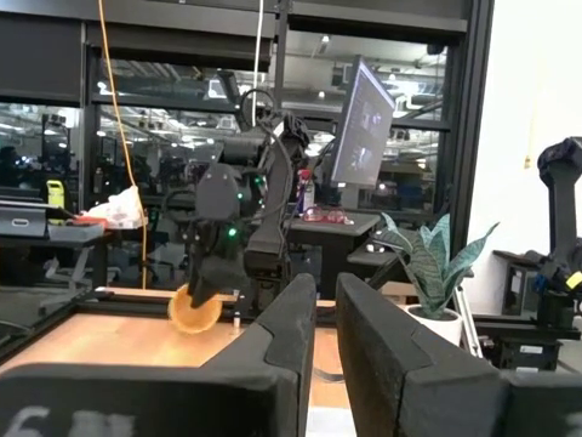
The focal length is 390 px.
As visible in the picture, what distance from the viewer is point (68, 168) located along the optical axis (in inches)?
117.37

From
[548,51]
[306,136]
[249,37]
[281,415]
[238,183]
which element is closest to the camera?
[281,415]

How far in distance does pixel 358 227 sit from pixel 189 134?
2.146 meters

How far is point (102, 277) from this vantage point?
2.194 meters

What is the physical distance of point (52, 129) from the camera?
115.97 inches

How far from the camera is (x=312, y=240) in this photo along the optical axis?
49.16 inches

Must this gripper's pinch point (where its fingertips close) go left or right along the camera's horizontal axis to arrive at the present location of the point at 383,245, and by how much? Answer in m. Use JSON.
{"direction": "right", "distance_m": 0.317}

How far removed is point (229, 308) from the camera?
824mm

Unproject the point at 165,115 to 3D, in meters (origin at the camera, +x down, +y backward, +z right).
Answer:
(-0.797, -3.046, -0.977)

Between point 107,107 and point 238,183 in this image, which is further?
point 107,107

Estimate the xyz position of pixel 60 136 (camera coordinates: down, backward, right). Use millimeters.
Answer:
(-624, -2959, -1759)

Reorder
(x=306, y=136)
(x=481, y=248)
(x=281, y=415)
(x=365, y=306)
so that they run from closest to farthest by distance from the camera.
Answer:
(x=281, y=415)
(x=365, y=306)
(x=481, y=248)
(x=306, y=136)

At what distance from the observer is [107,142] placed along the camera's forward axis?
2826 mm

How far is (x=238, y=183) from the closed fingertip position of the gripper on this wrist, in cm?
47.7

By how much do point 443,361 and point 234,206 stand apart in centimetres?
49.1

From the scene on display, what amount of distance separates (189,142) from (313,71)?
43.24 inches

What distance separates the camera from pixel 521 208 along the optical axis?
290.6 centimetres

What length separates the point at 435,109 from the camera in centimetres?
239.1

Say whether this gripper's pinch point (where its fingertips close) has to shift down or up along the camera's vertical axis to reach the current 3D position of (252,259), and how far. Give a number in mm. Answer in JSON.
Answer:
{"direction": "down", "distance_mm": 56}

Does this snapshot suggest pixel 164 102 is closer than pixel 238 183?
No

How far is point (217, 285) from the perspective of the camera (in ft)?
1.908

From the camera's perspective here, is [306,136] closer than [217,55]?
Yes

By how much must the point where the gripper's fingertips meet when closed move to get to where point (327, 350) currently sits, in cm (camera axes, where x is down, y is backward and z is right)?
(21.4, -58.7, 5.6)

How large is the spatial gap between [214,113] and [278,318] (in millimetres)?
3148

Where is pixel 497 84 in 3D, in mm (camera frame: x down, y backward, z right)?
(-892, -2609, 1375)

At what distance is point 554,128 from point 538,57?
46.5 cm

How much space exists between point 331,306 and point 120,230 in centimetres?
183.2
